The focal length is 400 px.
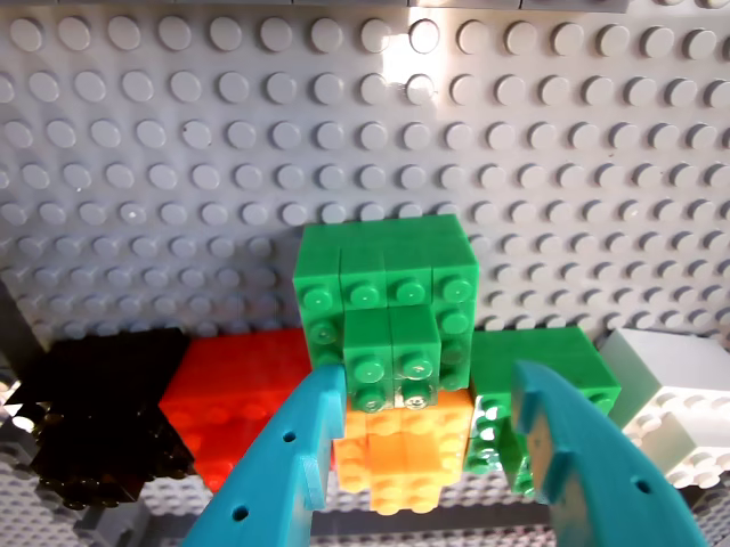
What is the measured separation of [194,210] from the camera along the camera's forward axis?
75 millimetres

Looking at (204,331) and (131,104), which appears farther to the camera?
(204,331)

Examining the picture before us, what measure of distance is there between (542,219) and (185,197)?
0.07m

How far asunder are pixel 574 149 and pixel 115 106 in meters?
0.08

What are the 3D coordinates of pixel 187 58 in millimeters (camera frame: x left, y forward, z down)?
(28, 61, -33)

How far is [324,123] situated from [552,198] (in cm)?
4.6

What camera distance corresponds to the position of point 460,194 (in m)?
0.08

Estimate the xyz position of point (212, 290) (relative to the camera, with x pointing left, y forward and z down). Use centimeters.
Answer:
(3.4, 8.4, 0.4)

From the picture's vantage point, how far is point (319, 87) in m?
0.06

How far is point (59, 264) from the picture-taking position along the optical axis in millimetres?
81

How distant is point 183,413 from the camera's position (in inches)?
3.03

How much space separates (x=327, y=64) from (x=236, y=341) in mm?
60

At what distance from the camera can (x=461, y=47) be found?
0.06m

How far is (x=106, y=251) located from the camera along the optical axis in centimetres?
7.8

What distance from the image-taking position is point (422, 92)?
6.5 centimetres

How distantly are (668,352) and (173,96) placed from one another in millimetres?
115

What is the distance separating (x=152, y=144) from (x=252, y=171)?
1.7 centimetres

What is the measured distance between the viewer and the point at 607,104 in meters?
0.07

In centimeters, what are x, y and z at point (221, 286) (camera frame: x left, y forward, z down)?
(3.1, 8.4, 0.3)

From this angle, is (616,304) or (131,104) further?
(616,304)
